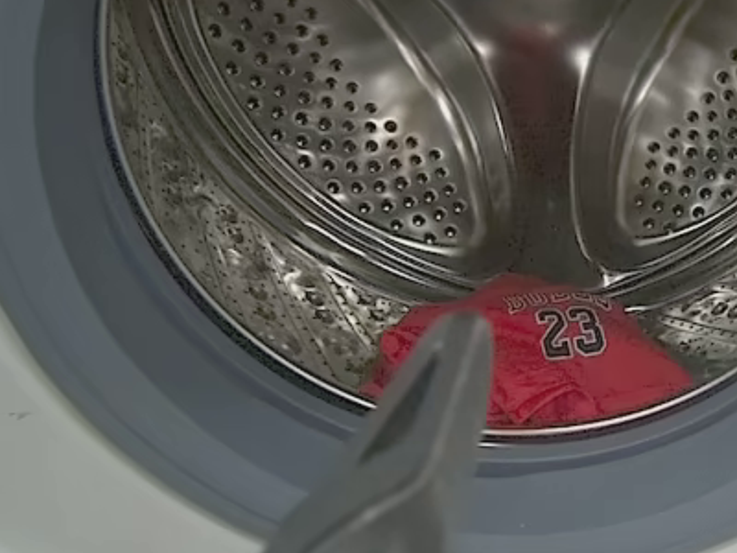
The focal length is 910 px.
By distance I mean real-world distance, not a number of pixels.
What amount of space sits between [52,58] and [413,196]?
0.432m

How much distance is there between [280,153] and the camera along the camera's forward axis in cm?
73.1

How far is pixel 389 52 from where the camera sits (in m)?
0.672

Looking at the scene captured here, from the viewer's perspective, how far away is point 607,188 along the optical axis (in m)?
0.685

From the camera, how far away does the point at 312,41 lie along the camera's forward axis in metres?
0.687

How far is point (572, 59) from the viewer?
640 millimetres

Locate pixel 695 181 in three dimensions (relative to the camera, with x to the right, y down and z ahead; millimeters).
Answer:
(242, -74, 666)

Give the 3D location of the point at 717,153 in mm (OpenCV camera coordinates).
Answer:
(255, -95, 652)

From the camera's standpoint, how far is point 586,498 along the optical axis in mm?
373

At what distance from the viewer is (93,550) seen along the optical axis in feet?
1.287

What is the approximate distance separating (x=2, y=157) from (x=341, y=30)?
15.48 inches

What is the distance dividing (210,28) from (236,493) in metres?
0.419

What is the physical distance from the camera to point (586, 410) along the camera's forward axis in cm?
45.9

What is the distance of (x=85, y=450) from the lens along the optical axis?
0.370 meters

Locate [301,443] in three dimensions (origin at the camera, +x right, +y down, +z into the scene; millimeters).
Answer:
(-25, 68, 397)

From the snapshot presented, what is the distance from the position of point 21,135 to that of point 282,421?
15.1 cm
